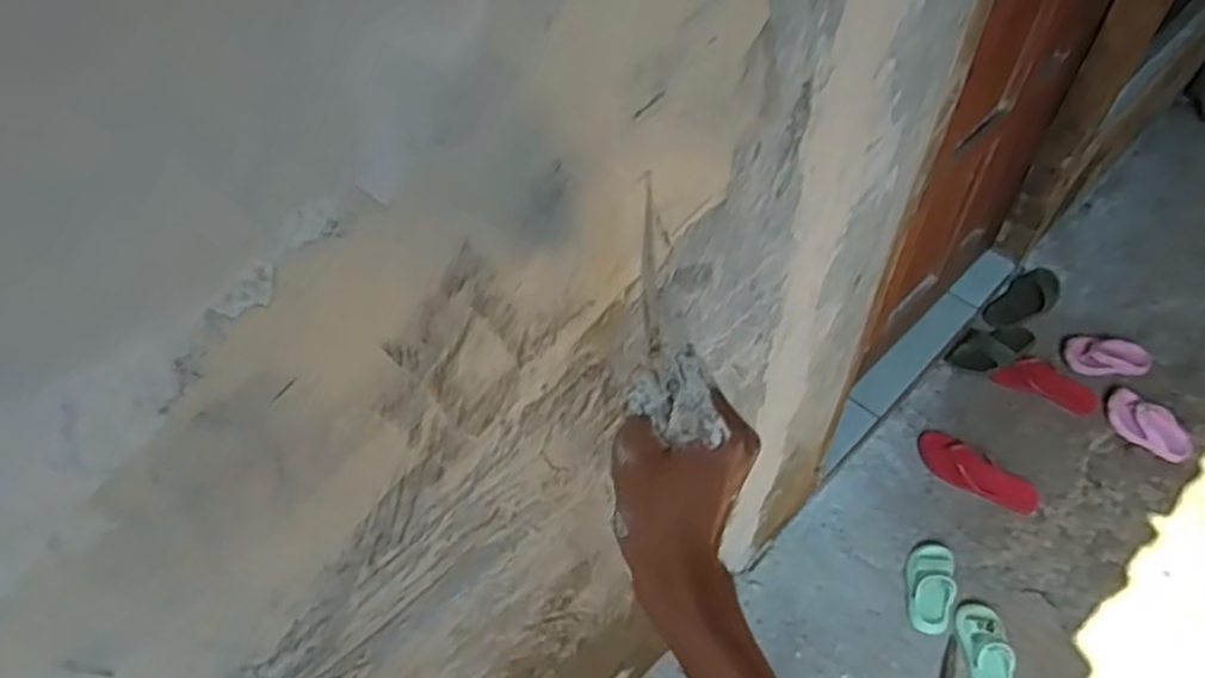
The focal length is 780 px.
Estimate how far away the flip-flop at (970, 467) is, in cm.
162.1
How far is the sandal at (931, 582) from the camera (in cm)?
150.1
